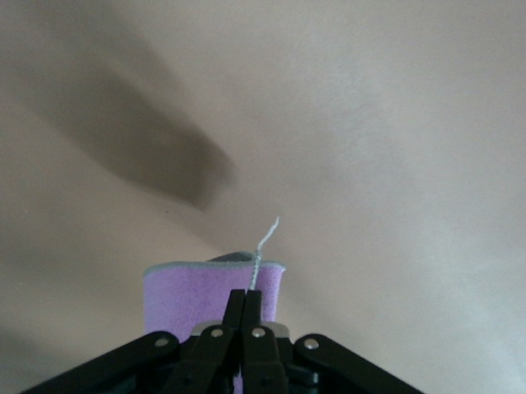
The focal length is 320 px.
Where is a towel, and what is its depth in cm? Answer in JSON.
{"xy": [186, 295], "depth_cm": 18.8}
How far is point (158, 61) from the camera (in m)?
0.254
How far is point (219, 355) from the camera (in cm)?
10.2
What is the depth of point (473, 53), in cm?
27.2
